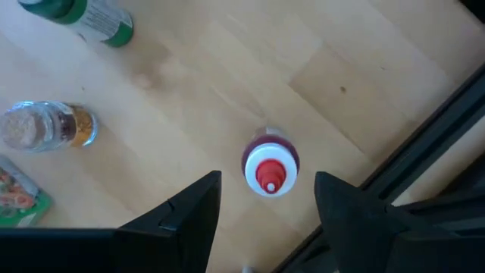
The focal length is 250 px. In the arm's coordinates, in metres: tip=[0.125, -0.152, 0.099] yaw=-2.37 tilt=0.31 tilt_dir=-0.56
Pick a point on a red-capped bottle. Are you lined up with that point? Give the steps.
Red-capped bottle: at (270, 168)
Spot straight below the gripper: (267, 177)
Gap right in the image ≈ 0.001 m
Gap up in the image ≈ 0.004 m
Image right, in the arm's axes = (cos(yaw), sin(yaw)) = (cos(-2.37), sin(-2.37)) = (-0.717, -0.697)
Image up, in the arm's axes = (-sin(yaw), cos(yaw)) = (0.697, -0.717)
Move = gap right · image right + gap up · image up = 0.001 · (-0.717, -0.697) + 0.004 · (0.697, -0.717) = (0.002, -0.004) m
Target = tip + move = (0.125, -0.152) + (0.002, -0.004) = (0.127, -0.156) m
Length of the move = √(0.002² + (-0.004)²) = 0.004 m
Lined up (within 0.02 m)? 0.004 < 0.02, so yes
